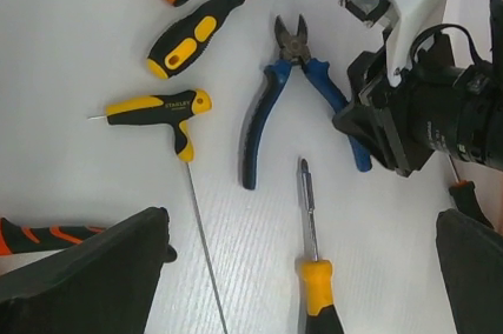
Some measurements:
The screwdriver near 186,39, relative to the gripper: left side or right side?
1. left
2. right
1.
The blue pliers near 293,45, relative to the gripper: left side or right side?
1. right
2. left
2.
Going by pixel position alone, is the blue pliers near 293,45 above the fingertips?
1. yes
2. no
1.
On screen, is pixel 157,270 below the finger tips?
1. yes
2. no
1.
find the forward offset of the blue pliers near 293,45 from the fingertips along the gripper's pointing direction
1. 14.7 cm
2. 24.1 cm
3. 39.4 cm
2.
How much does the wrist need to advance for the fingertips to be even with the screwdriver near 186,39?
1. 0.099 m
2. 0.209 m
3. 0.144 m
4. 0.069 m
2.
